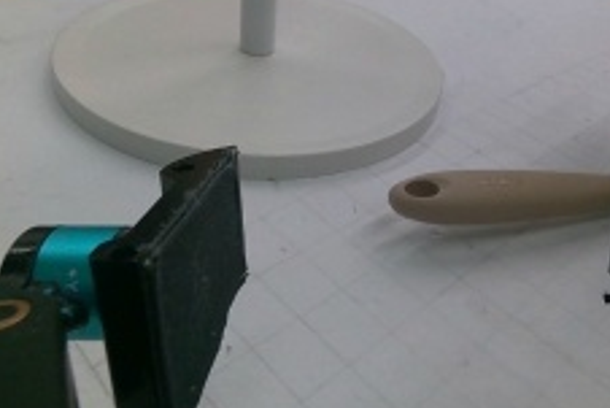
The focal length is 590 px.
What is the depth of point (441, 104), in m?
0.333
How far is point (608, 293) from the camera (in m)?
0.226
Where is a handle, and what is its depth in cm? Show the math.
Position in the image: (454, 195)
Endpoints: (504, 171), (504, 222)
Span in the image = 222 - 171 = 51 px
True span: about 2.1 cm
Distance = focal length * true span / span in the image = 590 * 2.1 / 51 = 24.3 cm
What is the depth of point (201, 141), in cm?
25.0
